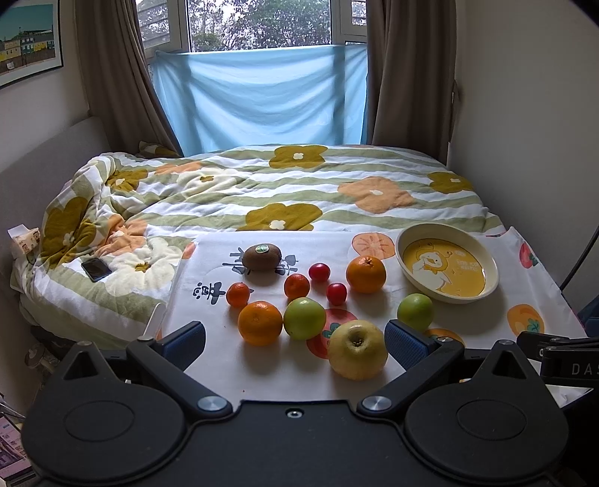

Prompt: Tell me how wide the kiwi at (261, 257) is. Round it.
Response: Approximately 2 inches.

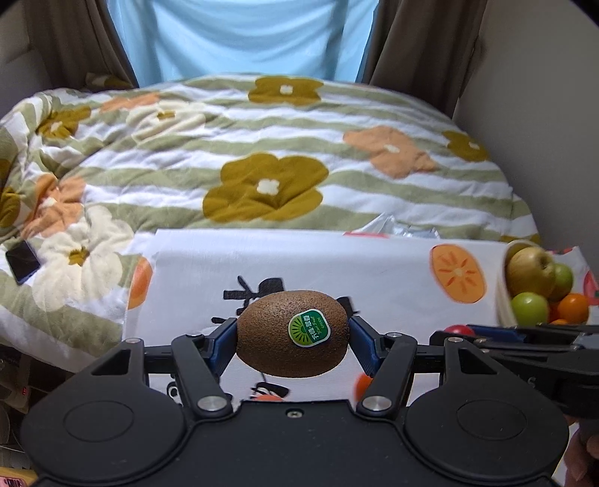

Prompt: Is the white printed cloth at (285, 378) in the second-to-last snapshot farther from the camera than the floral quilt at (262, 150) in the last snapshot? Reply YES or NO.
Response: NO.

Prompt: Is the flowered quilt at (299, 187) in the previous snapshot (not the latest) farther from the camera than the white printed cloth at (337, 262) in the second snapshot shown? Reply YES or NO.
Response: YES.

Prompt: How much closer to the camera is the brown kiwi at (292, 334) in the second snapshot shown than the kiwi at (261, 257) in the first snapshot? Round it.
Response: 13 inches.

